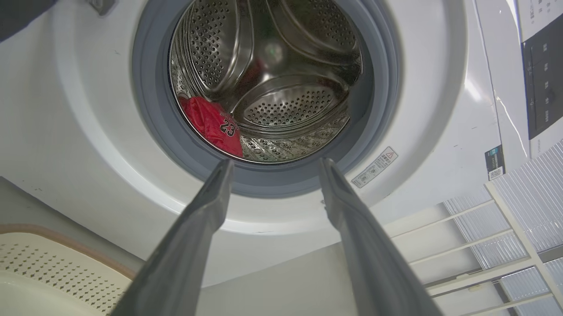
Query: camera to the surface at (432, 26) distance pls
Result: 228 mm or so.
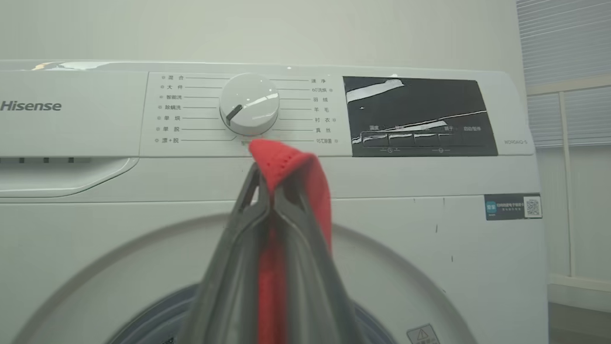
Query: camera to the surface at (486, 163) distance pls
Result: 299 mm or so.
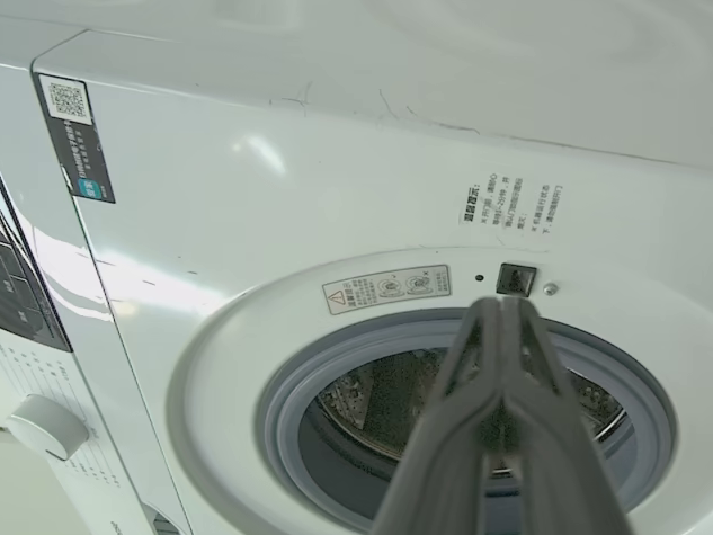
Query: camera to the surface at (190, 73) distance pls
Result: 286 mm or so.
